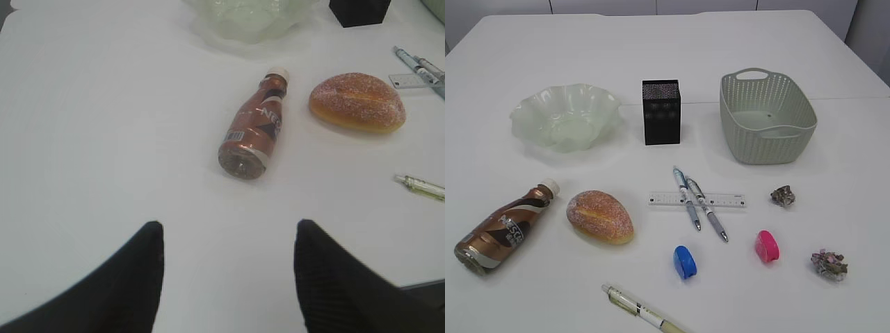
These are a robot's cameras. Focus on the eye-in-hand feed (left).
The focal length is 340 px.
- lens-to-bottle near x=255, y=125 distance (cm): 38.1
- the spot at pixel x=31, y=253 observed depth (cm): 34.9
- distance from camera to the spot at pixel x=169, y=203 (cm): 38.4
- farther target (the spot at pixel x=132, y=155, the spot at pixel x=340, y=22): spot at pixel x=340, y=22
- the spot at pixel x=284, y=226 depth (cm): 36.8
